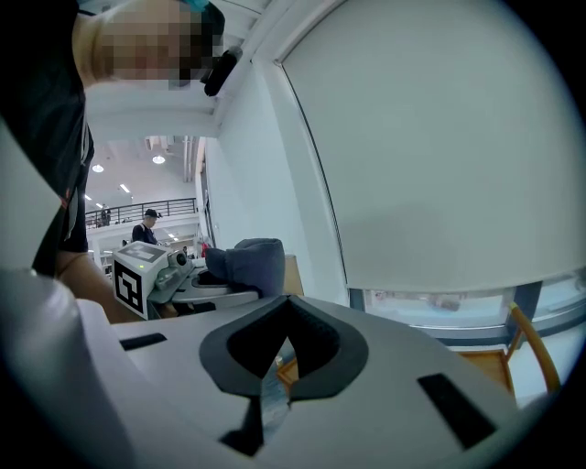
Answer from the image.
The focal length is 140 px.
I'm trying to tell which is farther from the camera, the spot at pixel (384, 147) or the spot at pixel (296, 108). The spot at pixel (296, 108).
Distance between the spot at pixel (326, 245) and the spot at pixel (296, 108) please 90.8 cm.
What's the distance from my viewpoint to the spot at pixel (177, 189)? 420.5 cm.
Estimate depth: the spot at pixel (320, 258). 63.3 cm.
